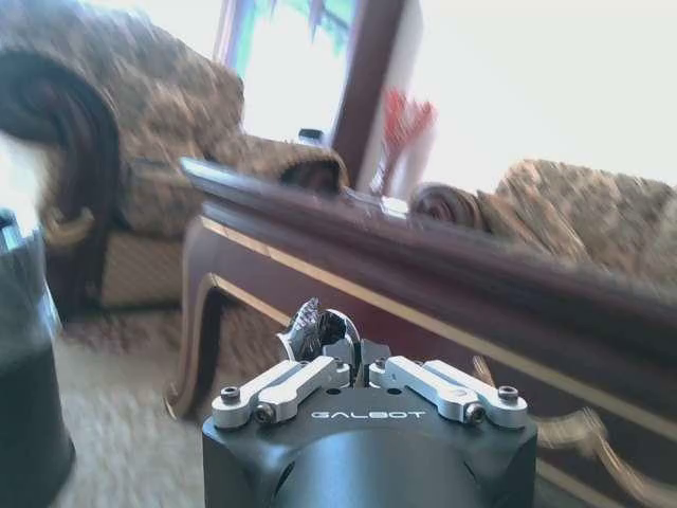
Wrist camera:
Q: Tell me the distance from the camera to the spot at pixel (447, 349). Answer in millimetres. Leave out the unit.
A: 410
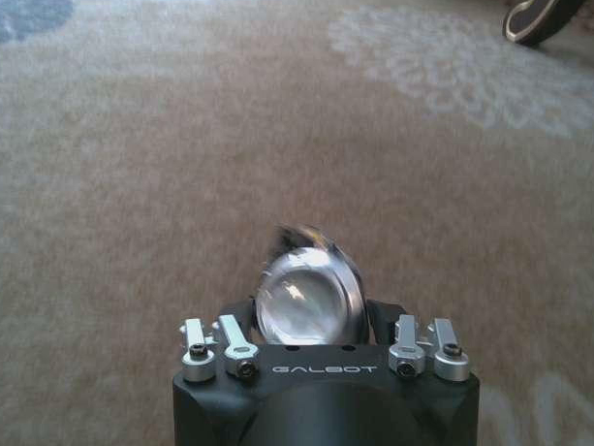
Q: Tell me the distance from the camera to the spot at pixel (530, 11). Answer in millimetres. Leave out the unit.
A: 636
